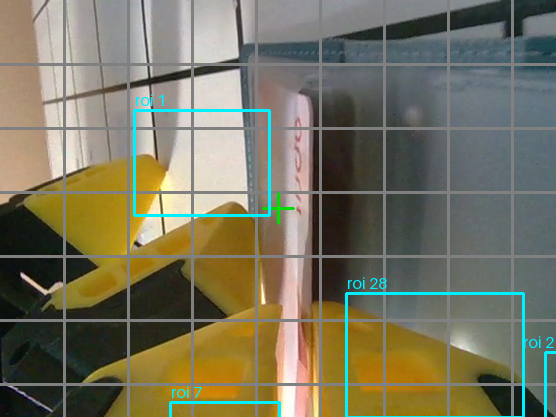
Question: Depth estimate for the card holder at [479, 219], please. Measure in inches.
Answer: 3.5 in

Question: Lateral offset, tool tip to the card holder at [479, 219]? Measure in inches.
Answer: 1.4 in right

